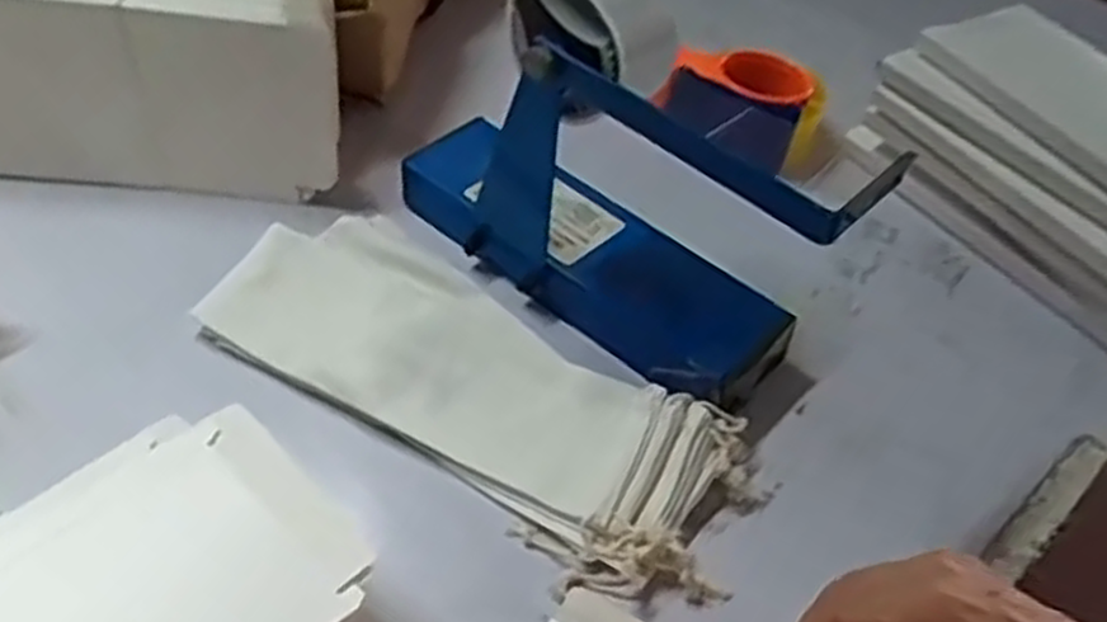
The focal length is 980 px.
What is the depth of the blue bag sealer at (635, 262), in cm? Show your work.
Opposite edges: (428, 143), (769, 372)
Actual span ~ 25.4 cm
Span in the image = sqrt((769 - 428)**2 + (372 - 143)**2) = 411 px
Depth = focal length * actual span / span in the image = 980 * 25.4 / 411 = 60.6 cm
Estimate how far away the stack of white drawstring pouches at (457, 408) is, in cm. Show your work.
Opposite edges: (199, 300), (727, 598)
Actual span ~ 37.1 cm
Span in the image = sqrt((727 - 199)**2 + (598 - 300)**2) = 606 px
Depth = focal length * actual span / span in the image = 980 * 37.1 / 606 = 60.0 cm
